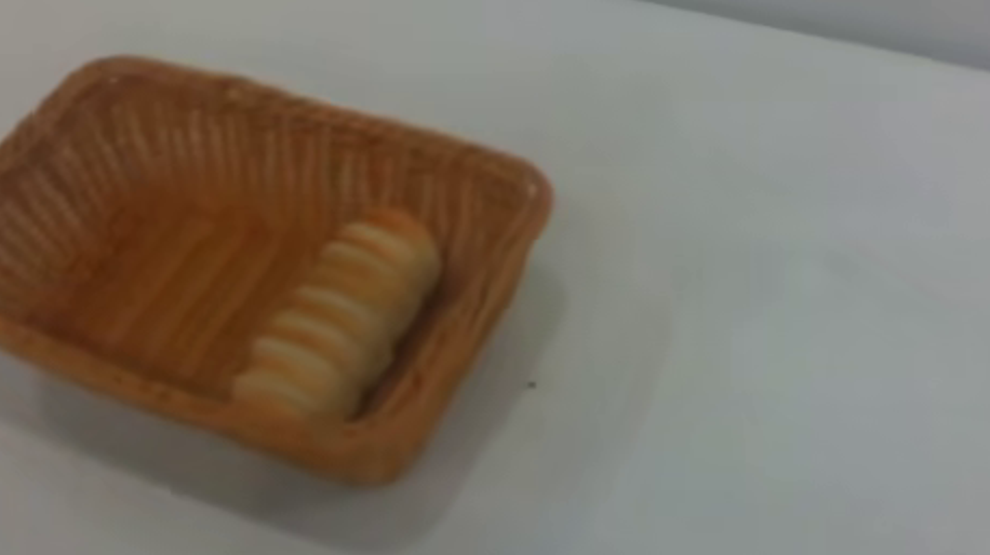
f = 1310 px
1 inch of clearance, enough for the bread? no
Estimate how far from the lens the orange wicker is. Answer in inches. about 30.3 inches
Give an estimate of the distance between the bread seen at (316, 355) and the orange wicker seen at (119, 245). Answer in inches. about 7.9 inches
